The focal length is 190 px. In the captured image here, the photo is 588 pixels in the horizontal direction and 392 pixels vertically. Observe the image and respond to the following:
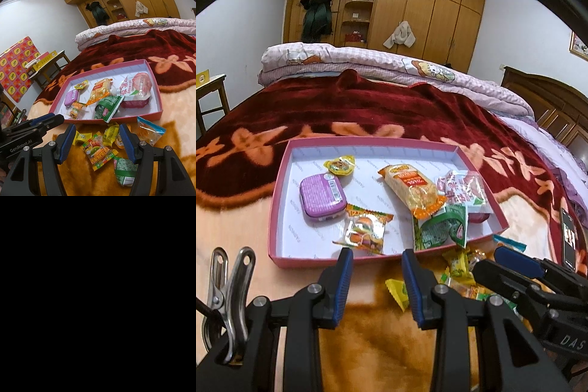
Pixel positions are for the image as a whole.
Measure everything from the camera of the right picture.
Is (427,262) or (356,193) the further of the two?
(356,193)

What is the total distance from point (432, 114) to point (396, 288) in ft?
1.745

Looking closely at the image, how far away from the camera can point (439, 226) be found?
0.612 feet

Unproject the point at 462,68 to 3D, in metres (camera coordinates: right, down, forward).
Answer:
(1.160, -2.046, 2.291)

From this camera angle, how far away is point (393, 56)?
0.837 m

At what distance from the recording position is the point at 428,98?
68.6 cm

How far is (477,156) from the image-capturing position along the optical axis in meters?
0.379

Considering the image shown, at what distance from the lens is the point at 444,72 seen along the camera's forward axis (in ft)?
2.955

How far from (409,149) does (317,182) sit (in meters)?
0.158

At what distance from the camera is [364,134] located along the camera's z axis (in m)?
0.330

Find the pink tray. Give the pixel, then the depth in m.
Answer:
[280,207], 0.171 m

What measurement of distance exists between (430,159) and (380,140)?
9.4cm

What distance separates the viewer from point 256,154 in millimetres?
224

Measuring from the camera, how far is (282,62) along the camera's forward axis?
653 millimetres

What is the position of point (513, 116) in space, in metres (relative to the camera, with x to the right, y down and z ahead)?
(0.903, -0.591, 1.054)

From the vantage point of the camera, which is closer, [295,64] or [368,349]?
[368,349]

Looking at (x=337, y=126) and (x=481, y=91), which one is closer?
(x=337, y=126)
